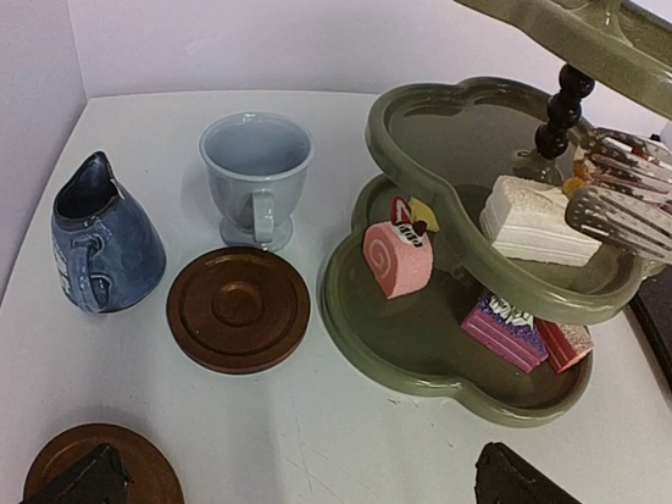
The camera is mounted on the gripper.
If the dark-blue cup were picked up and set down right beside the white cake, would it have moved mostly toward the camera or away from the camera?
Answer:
toward the camera
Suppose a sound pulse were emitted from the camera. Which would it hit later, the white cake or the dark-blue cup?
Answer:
the dark-blue cup
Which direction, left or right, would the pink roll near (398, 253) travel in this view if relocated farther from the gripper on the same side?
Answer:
right
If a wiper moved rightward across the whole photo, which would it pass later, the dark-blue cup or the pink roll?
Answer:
the pink roll
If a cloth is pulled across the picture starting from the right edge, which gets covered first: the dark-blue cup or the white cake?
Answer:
the white cake
